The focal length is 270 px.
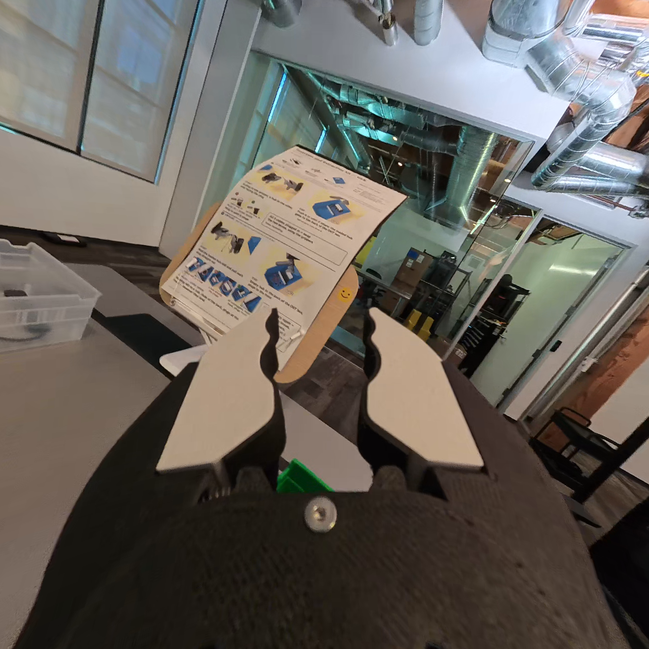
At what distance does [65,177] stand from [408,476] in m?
3.44

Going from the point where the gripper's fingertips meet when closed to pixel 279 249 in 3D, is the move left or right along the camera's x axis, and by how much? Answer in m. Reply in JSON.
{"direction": "left", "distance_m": 0.079}

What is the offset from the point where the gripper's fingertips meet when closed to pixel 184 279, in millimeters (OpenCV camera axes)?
(-259, -77, 361)

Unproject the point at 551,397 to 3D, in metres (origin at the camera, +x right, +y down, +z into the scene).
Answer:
(3.175, 1.014, 3.808)

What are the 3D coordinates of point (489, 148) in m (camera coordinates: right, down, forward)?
(2.021, -2.158, 3.333)

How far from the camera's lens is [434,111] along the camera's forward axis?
7.799ft

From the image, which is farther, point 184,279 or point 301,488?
point 184,279

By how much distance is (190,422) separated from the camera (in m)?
0.07

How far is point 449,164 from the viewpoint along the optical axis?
175.70 inches

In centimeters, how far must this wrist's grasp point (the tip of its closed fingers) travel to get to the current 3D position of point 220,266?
41.6

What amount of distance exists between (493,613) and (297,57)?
3724mm

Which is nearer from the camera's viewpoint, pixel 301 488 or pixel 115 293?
pixel 301 488

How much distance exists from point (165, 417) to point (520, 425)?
4.61 meters

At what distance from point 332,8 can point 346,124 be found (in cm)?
177.9

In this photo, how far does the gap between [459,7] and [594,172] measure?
191.5 cm

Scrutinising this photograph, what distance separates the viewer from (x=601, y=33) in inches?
64.75

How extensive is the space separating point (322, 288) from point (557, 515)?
416 mm

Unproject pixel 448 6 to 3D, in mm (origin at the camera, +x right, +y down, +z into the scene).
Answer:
(989, -2527, 2167)

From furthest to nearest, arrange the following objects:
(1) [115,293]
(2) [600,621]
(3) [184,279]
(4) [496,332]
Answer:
(4) [496,332], (1) [115,293], (3) [184,279], (2) [600,621]

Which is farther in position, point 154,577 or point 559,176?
point 559,176

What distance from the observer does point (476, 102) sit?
2188 millimetres

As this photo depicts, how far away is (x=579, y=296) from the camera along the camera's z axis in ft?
10.74

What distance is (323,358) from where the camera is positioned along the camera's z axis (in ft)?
8.93

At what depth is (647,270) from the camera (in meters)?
3.27

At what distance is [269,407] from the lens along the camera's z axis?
0.08m

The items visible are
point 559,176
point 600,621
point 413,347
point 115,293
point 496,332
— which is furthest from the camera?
point 496,332

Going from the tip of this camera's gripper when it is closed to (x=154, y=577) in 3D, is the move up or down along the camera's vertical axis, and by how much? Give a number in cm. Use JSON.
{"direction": "down", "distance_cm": 4.6}
